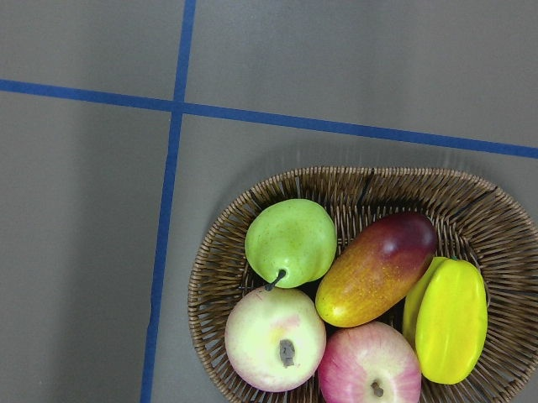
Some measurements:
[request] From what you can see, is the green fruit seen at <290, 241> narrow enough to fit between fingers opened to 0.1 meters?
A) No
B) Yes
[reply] B
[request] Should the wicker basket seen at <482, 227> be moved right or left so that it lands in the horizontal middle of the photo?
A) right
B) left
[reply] B
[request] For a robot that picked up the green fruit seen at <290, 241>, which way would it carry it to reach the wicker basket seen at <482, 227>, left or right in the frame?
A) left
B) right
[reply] B
